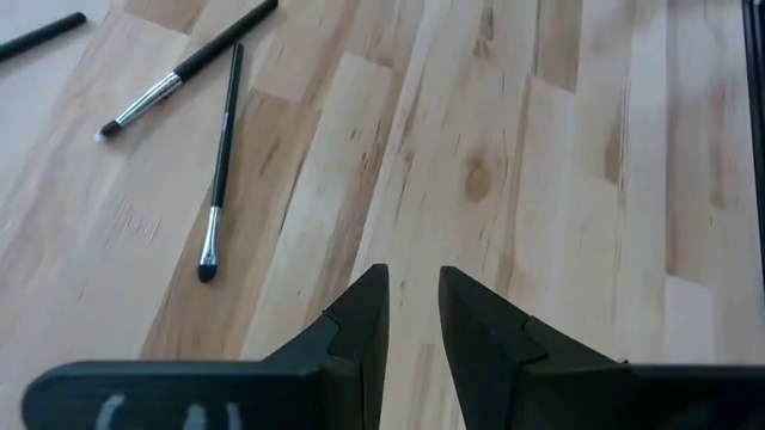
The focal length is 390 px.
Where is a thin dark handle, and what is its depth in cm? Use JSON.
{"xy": [208, 53], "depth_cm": 22.5}
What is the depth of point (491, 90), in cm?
27.9
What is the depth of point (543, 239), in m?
0.258
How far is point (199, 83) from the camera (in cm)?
22.3
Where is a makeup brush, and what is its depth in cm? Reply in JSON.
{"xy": [208, 263], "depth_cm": 19.7}
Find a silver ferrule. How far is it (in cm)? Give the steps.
Pixel: (171, 81)
Edge pixels: (119, 122), (178, 76)
Span in the image = sqrt((178 - 119)**2 + (122 - 76)**2) = 75 px
Real span ~ 4.0 cm
Depth = focal length * real span / span in the image = 390 * 4.0 / 75 = 20.8 cm
